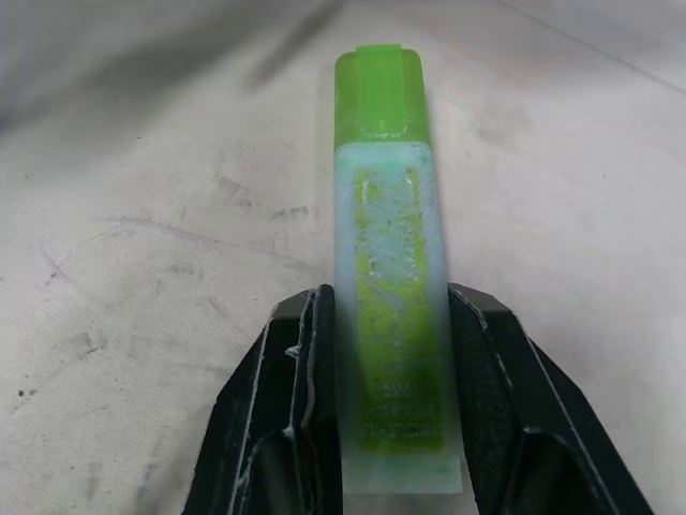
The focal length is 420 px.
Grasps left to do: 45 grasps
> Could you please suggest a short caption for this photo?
Green highlighter between gripper jaws
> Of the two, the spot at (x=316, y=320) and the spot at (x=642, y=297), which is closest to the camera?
The spot at (x=316, y=320).
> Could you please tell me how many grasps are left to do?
There are 45 grasps left to do.
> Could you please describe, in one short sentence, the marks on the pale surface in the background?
The pale surface has dark scuffs, smudges and small specks.
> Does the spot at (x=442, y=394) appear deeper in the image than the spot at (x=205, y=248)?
No.
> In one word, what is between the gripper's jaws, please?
Highlighter
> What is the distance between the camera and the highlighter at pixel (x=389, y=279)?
About 9.3 cm.
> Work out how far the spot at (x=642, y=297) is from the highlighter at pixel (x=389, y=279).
About 6.9 cm.
